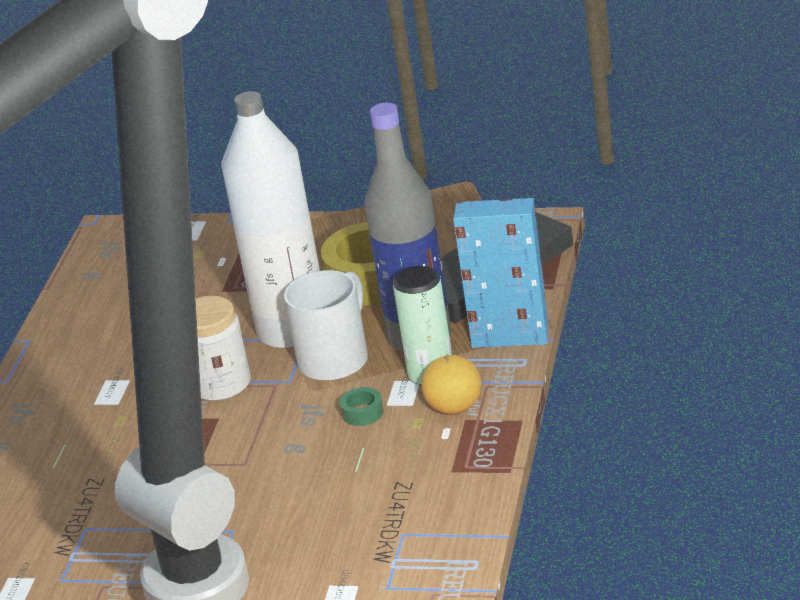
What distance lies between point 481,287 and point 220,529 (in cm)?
47.8

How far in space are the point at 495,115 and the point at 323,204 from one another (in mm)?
459

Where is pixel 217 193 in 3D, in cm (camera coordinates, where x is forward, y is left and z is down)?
(456.5, 37.7, -22.0)

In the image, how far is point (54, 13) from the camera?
1.903 m

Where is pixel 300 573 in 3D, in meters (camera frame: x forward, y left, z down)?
(2.256, 0.102, 0.279)

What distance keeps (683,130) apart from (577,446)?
3.456ft

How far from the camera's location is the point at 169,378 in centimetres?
209.6

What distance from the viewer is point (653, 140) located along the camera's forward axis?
4504mm

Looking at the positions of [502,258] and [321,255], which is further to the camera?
[321,255]

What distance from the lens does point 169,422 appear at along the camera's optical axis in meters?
2.117

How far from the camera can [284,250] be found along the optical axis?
2.528 m

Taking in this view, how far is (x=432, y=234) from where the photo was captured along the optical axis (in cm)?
249.1

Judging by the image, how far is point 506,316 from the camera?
2.517m

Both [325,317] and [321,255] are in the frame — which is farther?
[321,255]

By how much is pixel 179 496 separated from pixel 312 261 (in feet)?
1.660

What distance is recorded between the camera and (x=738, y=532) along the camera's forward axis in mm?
3460

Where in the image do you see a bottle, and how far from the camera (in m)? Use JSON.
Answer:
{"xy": [267, 216], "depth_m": 2.501}

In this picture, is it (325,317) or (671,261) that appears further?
(671,261)
